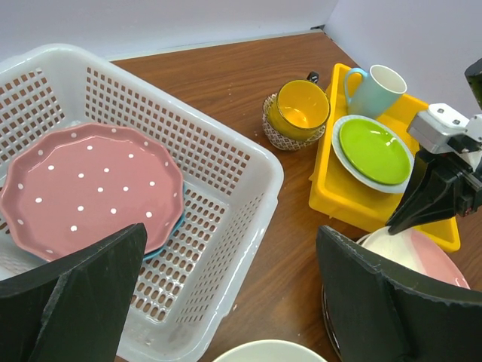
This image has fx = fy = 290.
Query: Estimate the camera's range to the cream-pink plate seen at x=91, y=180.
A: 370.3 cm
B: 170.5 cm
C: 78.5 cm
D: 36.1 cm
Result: D: 36.1 cm
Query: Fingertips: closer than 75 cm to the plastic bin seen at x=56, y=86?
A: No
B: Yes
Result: B: Yes
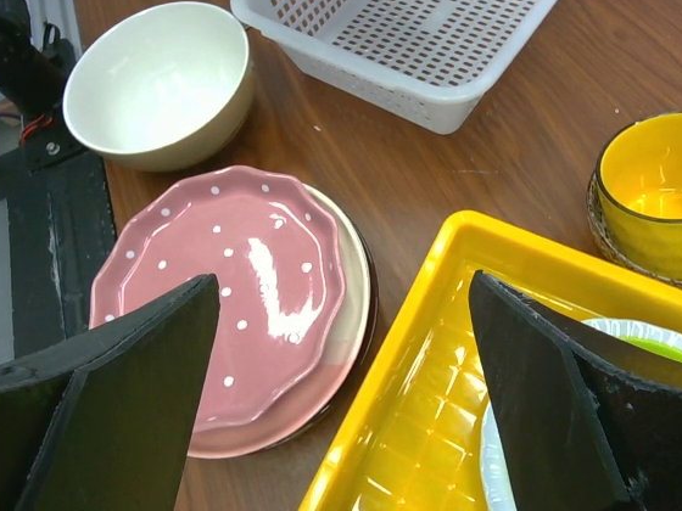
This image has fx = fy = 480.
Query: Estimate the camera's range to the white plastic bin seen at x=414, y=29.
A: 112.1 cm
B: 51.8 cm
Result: B: 51.8 cm
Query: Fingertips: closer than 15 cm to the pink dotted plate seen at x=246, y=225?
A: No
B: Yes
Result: A: No
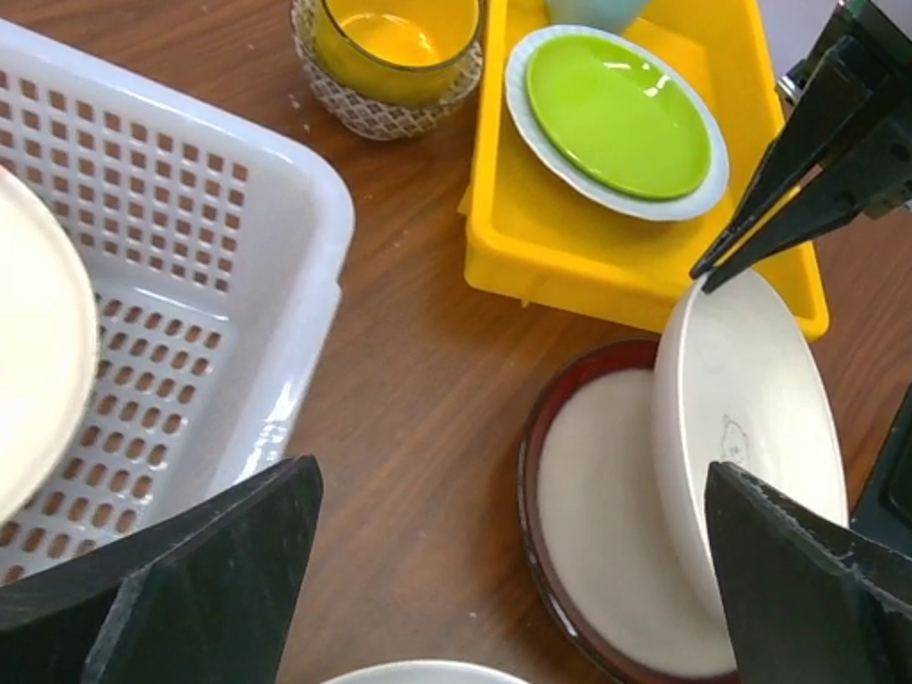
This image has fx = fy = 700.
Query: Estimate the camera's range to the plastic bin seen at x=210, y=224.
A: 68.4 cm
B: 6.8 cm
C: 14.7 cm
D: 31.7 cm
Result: D: 31.7 cm
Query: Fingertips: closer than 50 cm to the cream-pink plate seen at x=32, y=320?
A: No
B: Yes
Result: B: Yes
